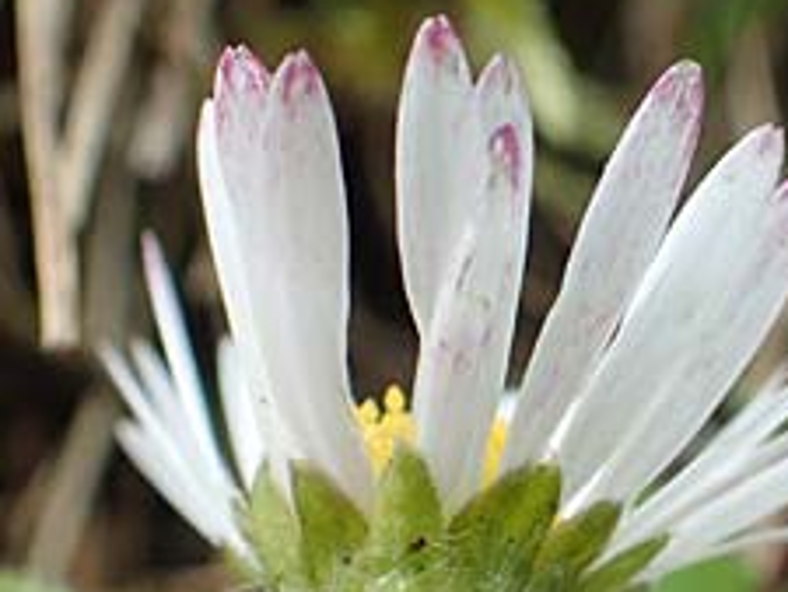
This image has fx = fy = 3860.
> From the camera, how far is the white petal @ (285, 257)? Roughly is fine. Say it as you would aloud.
Ninety-two millimetres.
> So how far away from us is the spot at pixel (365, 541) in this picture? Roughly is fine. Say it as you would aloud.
Ninety-five millimetres.
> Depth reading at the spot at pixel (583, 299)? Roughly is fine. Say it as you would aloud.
Ninety-three millimetres.
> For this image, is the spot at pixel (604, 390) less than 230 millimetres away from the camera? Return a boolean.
True
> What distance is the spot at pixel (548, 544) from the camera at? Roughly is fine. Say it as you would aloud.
Ninety-seven millimetres.
